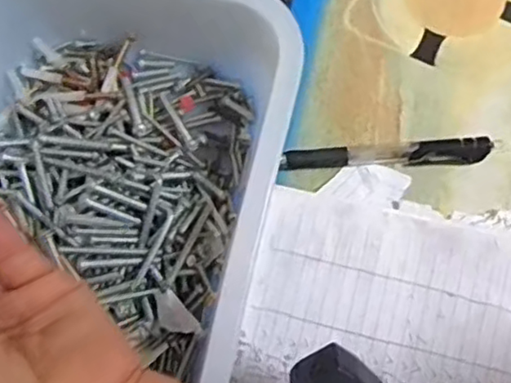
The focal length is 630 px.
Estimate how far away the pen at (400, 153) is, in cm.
37.9
